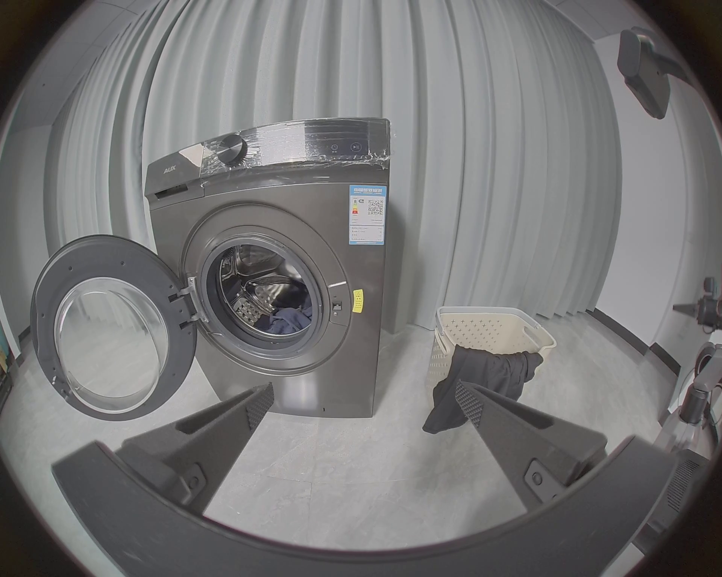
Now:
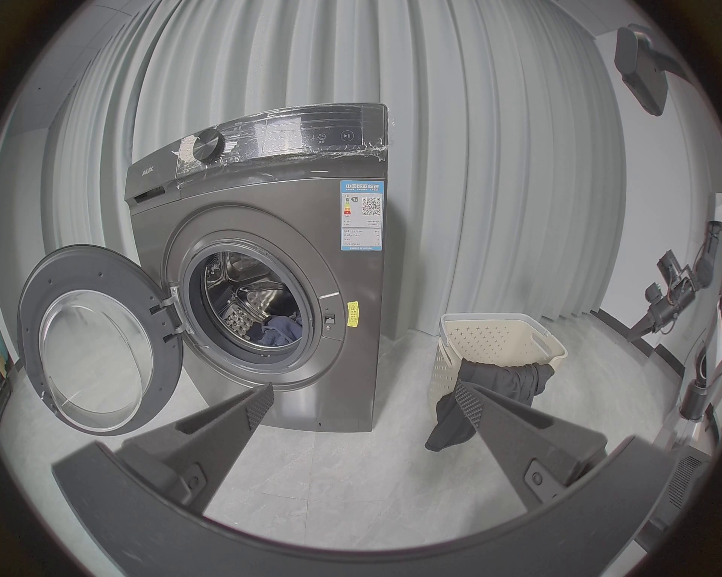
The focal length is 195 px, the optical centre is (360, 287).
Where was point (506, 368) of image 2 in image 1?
[497, 355]
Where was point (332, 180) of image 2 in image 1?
[342, 184]
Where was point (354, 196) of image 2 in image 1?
[360, 198]
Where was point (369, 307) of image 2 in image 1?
[371, 297]
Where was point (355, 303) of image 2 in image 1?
[360, 291]
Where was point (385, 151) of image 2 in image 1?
[387, 160]
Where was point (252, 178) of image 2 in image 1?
[273, 180]
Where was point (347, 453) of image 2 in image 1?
[349, 438]
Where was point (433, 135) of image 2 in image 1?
[432, 139]
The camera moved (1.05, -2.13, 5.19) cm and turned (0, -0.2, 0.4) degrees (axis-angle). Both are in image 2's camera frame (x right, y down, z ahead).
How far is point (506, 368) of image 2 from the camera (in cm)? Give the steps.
In image 1: (497, 355)
Lens distortion: too large to triangulate
Estimated depth ≈ 40.4 cm
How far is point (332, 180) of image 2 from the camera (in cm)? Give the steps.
In image 1: (342, 184)
Lens distortion: too large to triangulate
Estimated depth ≈ 27.2 cm
